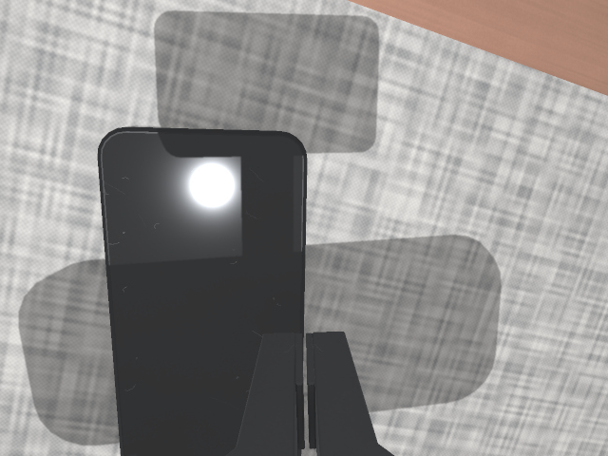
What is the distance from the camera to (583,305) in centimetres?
18.2

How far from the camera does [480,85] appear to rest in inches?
6.08

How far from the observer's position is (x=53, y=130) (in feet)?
0.436

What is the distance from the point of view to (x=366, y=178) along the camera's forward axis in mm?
154

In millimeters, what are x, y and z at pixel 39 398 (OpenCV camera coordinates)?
(-101, 65, 149)

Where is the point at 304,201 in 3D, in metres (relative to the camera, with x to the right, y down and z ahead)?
(0.000, -0.010, 0.144)

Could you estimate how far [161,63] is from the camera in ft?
0.441

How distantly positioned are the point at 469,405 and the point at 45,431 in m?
0.180

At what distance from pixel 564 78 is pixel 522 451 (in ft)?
0.567

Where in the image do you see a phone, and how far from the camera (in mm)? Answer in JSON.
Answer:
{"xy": [198, 275], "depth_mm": 142}

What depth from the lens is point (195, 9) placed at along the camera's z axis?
13.3 centimetres

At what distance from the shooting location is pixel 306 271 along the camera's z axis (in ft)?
0.516

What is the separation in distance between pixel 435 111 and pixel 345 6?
51 mm

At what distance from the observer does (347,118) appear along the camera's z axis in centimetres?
14.8
